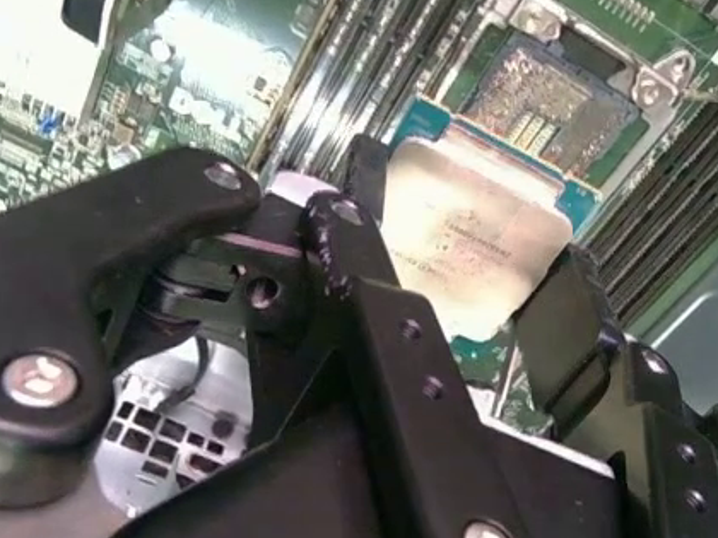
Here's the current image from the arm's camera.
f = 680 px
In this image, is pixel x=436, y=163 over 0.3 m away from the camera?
No.
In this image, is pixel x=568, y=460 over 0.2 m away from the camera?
No.
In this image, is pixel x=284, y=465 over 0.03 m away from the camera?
Yes.
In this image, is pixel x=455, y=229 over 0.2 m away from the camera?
No.
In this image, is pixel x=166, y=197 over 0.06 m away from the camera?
Yes.
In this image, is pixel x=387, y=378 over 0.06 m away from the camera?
Yes.
